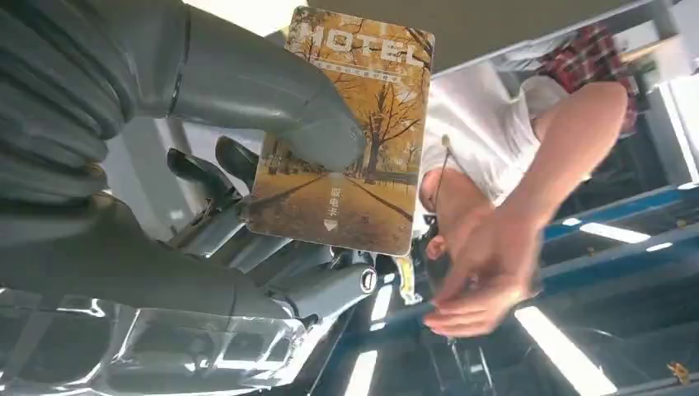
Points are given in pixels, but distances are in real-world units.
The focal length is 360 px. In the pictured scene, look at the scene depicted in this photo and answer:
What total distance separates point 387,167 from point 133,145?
142.1cm

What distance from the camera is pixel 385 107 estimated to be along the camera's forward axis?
12.4 cm

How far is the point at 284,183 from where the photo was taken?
0.396 ft

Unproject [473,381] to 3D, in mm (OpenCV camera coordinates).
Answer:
(678, 996, 1949)

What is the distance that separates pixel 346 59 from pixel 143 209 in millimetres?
1331

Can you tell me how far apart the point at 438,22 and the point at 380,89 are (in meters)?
0.167

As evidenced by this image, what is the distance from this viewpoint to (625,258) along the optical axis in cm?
330.7

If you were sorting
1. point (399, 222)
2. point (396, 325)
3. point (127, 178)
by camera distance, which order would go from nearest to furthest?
point (399, 222) → point (127, 178) → point (396, 325)

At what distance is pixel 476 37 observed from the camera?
9.62 inches

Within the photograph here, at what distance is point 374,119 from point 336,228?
4.0 cm

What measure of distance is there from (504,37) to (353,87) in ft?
0.563

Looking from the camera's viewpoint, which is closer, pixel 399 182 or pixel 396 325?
pixel 399 182

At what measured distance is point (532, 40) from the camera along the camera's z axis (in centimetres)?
23.8

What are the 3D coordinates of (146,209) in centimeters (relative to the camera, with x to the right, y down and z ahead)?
(-71.2, 2.9, 123.6)

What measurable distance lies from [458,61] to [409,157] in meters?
0.153

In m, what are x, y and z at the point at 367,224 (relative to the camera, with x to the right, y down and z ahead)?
(0.006, 0.008, 0.122)

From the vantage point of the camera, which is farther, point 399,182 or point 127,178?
point 127,178

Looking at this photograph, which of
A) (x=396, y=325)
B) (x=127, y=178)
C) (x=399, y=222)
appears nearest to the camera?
(x=399, y=222)

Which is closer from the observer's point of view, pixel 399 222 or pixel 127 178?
pixel 399 222

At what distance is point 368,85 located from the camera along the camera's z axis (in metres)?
0.124

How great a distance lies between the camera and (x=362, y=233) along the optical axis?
0.122 meters

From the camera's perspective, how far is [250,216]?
0.395 feet

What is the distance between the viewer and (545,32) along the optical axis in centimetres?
23.8
